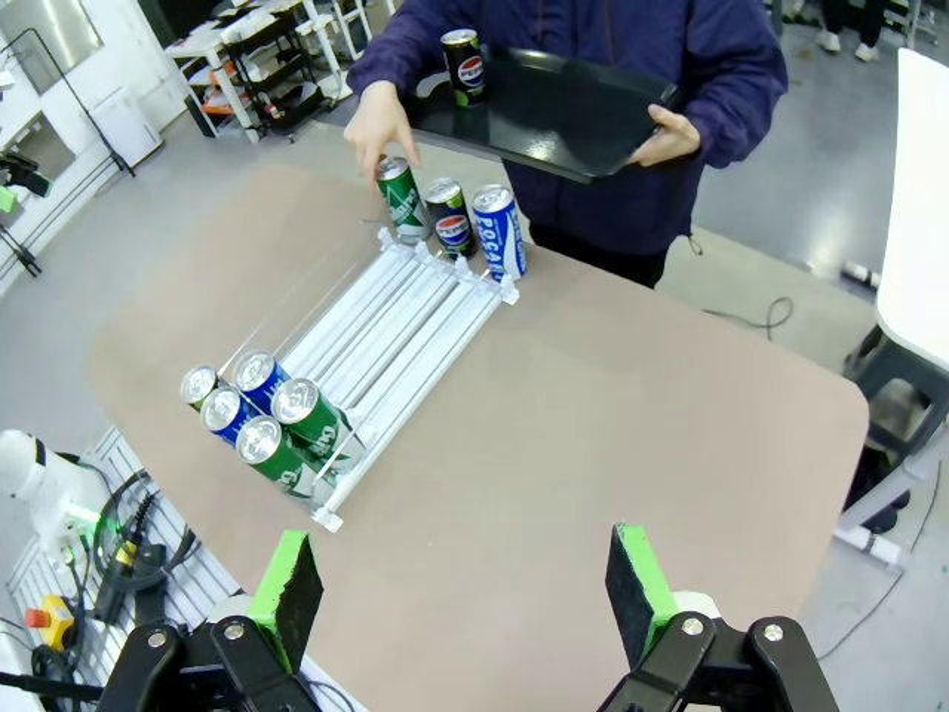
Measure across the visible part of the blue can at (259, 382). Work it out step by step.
True size ≈ 4.9 cm
Endpoints: (246, 396), (279, 363)
Size in the image = √((279 − 246)² + (396 − 363)²) = 47 px
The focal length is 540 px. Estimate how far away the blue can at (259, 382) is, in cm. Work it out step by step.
Distance = focal length × true size ÷ size in the image = 540 × 4.9 ÷ 47 = 56.3 cm
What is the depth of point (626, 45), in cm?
57.4
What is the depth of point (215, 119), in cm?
317.7
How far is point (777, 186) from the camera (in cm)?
192.1
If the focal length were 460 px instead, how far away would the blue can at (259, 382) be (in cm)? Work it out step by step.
Distance = focal length × true size ÷ size in the image = 460 × 4.9 ÷ 47 = 48.0 cm
